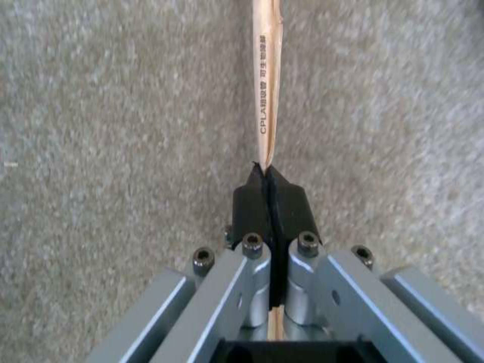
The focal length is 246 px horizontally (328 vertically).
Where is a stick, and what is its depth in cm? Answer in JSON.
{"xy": [267, 75], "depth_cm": 12.5}
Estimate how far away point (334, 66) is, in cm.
14.4
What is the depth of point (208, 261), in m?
0.088
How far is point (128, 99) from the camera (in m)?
0.137
